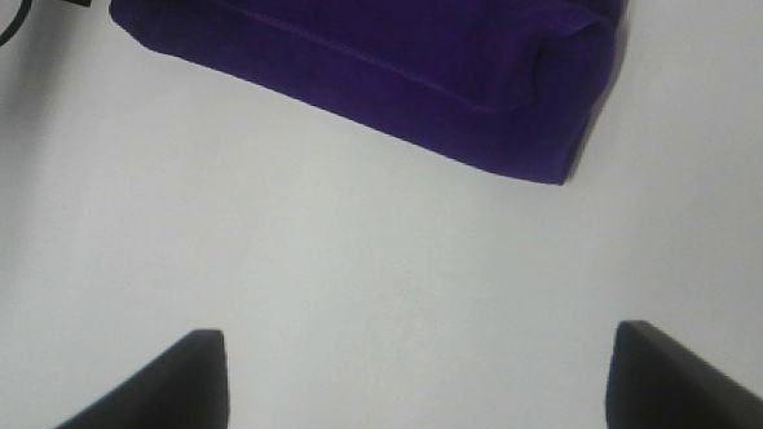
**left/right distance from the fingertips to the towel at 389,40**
Left by 0.8 cm

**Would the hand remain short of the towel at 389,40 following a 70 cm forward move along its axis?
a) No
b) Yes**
a

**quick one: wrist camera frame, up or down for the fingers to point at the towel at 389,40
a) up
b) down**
a

